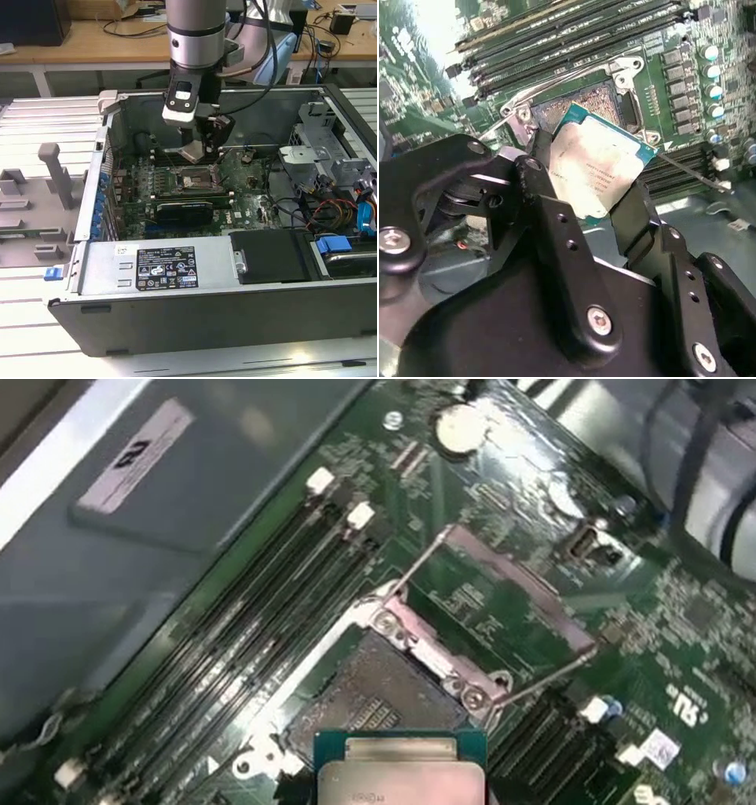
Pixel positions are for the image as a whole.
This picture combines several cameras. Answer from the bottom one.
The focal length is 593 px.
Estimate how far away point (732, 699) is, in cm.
23.8
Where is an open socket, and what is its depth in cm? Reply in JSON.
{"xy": [376, 687], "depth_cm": 23.7}
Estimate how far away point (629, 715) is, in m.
0.239
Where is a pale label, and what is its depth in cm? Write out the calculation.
Pixel: (137, 460)
Edges: (91, 511), (183, 406)
Span in pixels = sqrt((183 - 91)^2 + (511 - 406)^2) = 140 px
True span ≈ 3.1 cm
Depth = focal length * true span / span in pixels = 593 * 3.1 / 140 = 13.1 cm
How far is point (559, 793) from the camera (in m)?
0.234
